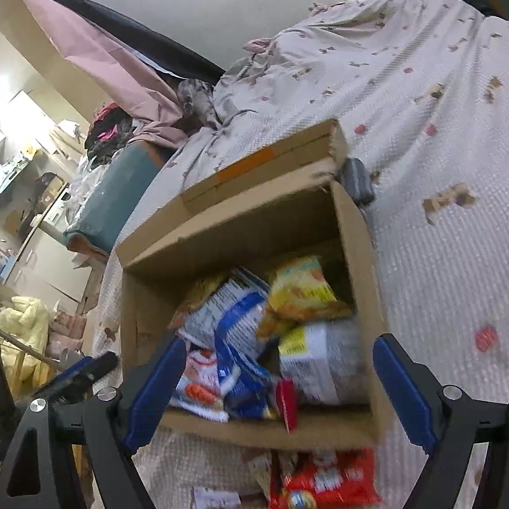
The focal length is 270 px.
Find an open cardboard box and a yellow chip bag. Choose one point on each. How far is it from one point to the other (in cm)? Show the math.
Open cardboard box: at (137, 307), depth ≈ 31.2 cm
Yellow chip bag: at (304, 293), depth ≈ 21.4 cm
Offset across the image ≈ 20.2 cm
Depth offset = 31.2 − 21.4 = 9.8 cm
Distance = √(offset across the image² + depth offset²) = √(20.2² + 9.8²) = 22.5 cm
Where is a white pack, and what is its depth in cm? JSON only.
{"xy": [326, 360], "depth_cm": 20.3}
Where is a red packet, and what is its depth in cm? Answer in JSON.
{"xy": [326, 480], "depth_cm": 14.5}
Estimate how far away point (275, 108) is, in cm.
71.4
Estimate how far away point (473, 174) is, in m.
0.26
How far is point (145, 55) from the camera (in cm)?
86.0
